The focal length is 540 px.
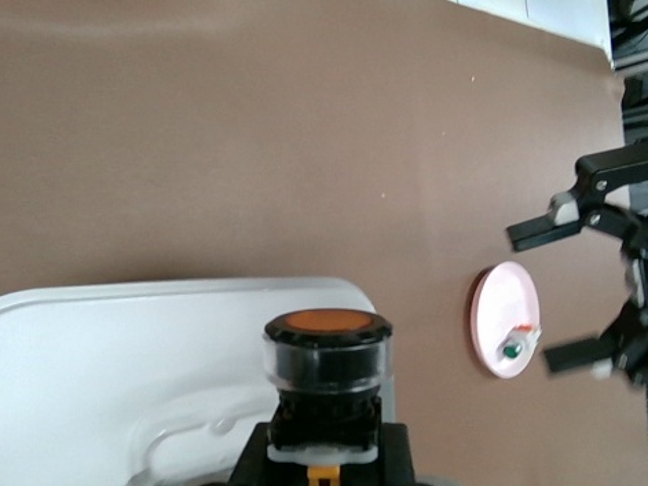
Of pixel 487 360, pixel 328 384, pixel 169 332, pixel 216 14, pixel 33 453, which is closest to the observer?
pixel 328 384

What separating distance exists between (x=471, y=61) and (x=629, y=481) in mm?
1007

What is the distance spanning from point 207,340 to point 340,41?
1.468 feet

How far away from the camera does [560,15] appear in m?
1.057

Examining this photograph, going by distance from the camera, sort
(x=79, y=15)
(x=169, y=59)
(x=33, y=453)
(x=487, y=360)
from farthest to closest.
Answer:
(x=487, y=360) > (x=169, y=59) > (x=79, y=15) > (x=33, y=453)

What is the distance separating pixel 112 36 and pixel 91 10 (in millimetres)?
25

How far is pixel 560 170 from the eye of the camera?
3.319ft

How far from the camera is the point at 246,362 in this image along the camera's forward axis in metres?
0.378

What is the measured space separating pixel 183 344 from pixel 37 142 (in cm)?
22.3

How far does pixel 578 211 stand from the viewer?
319 mm

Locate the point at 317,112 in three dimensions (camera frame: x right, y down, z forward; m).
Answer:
(-0.007, -0.152, 0.633)

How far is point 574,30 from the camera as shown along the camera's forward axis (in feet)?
3.575

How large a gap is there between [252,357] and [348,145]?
0.355 meters

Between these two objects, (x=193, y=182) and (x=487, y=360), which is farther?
(x=487, y=360)

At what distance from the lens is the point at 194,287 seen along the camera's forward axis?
1.185ft

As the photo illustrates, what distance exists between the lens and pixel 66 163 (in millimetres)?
459

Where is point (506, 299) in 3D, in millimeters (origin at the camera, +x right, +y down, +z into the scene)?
(301, 93, 855)

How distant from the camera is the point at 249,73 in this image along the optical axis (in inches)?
22.76

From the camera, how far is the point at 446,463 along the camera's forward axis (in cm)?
74.1

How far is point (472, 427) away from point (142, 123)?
2.038 ft

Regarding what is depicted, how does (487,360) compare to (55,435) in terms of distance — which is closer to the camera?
(55,435)

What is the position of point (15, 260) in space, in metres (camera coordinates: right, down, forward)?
(-0.239, 0.014, 0.430)

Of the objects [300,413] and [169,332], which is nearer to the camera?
[300,413]
